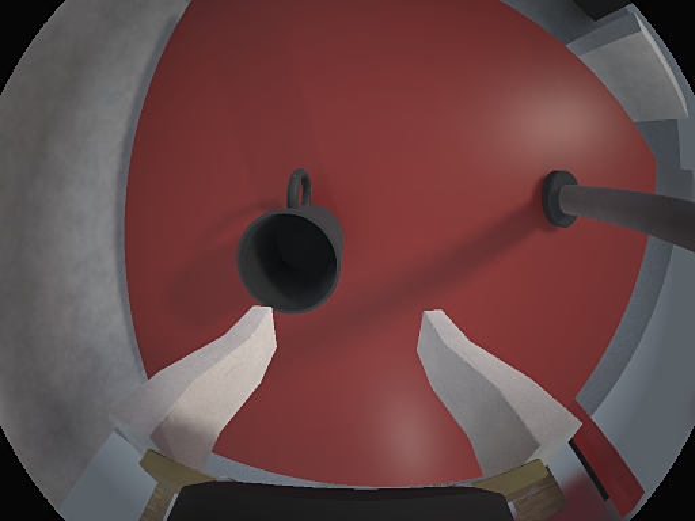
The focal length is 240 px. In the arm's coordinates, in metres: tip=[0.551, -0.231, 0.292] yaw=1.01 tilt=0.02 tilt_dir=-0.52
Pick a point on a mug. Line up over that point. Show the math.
Mug: pixel (292, 253)
Spot straight below the gripper: (349, 244)
Gap right in the image ≈ -0.069 m
Gap up in the image ≈ -0.012 m
Image right, in the arm's axes = (cos(yaw), sin(yaw)) = (cos(1.01), sin(1.01)) = (0.532, 0.847)
Image up, in the arm's axes = (-sin(yaw), cos(yaw)) = (-0.847, 0.532)
Move = gap right × image right + gap up × image up = -0.069 × (0.532, 0.847) + (-0.012) × (-0.847, 0.532) = (-0.027, -0.065) m
Target = tip + move = (0.551, -0.231) + (-0.027, -0.065) = (0.524, -0.296) m
Distance to move = √((-0.027)² + (-0.065)²) = 0.070 m
Lined up to begin with (within 0.02 m)? 0.070 ≥ 0.02, so no
